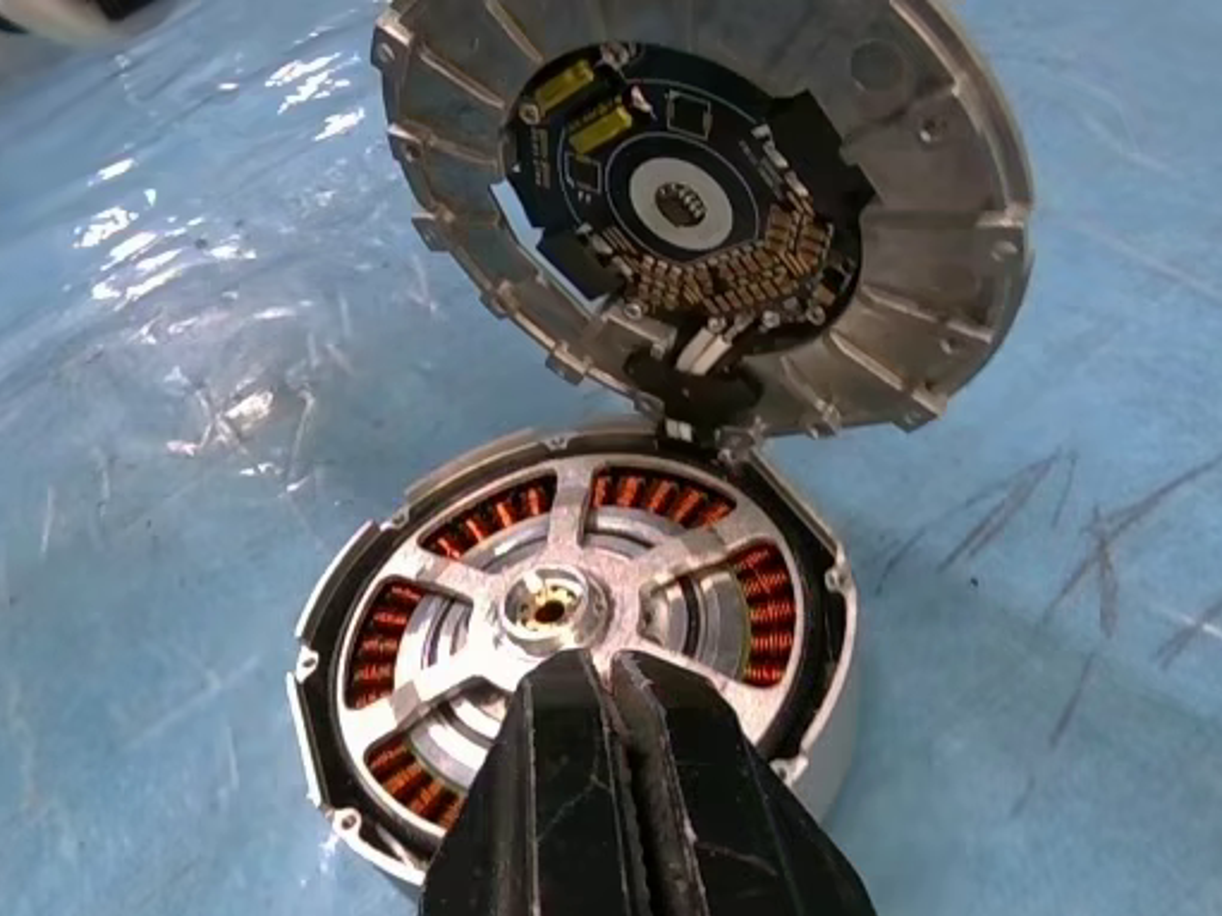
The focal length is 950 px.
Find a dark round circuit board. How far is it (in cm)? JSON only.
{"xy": [689, 197], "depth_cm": 12.8}
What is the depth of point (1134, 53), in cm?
26.6
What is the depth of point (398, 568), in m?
0.168
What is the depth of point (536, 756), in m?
0.074
